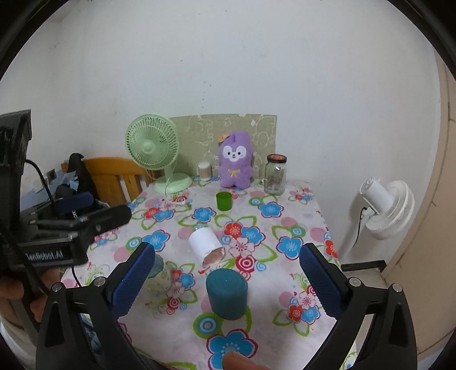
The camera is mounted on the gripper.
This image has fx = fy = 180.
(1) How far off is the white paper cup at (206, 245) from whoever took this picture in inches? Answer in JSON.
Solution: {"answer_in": 14.0}
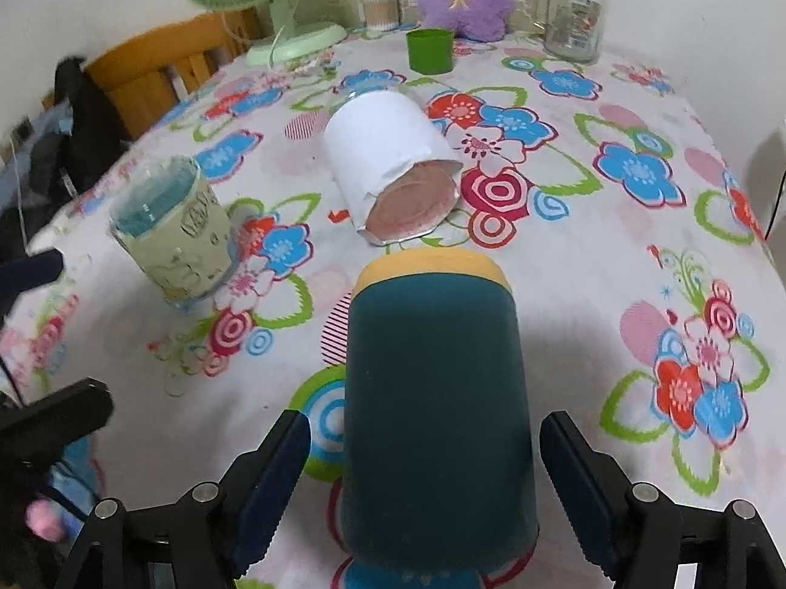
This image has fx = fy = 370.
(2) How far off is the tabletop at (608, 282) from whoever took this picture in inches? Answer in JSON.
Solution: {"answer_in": 7.5}
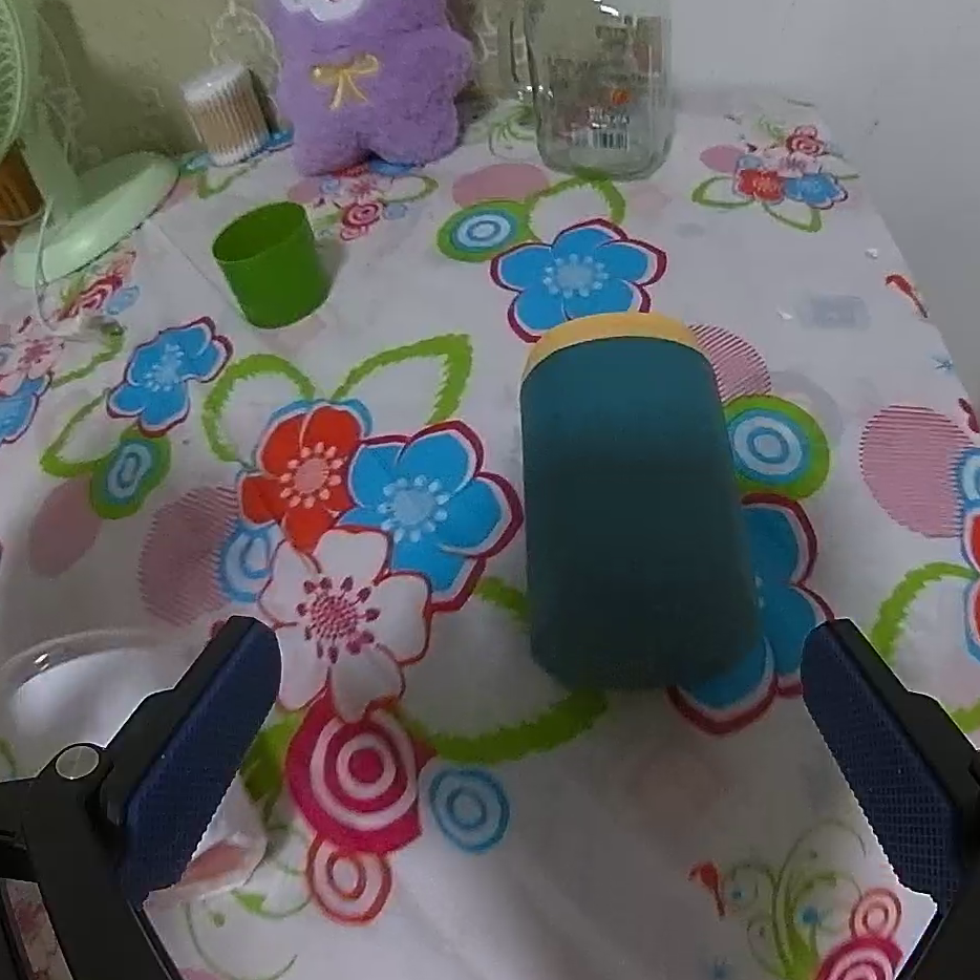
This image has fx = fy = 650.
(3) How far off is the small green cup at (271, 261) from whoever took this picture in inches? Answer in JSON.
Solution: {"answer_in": 11.1}
